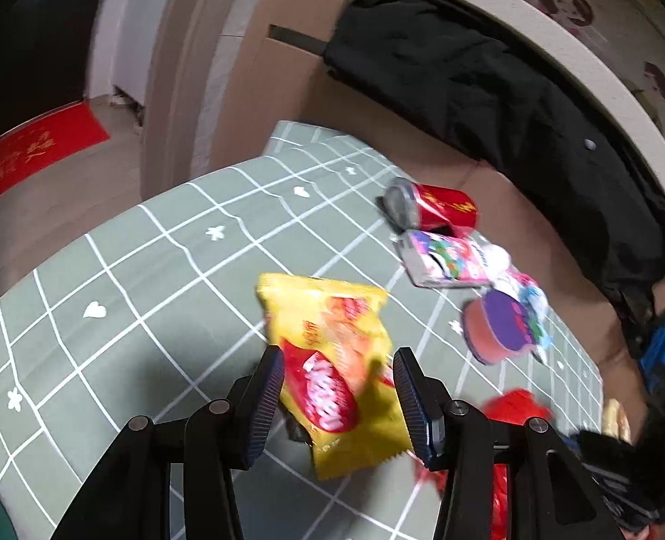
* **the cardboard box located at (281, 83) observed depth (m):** 0.432
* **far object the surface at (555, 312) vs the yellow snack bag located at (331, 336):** surface at (555, 312)
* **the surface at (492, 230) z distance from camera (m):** 0.375
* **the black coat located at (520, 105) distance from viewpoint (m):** 0.255
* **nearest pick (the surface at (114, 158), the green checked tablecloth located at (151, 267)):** green checked tablecloth located at (151, 267)
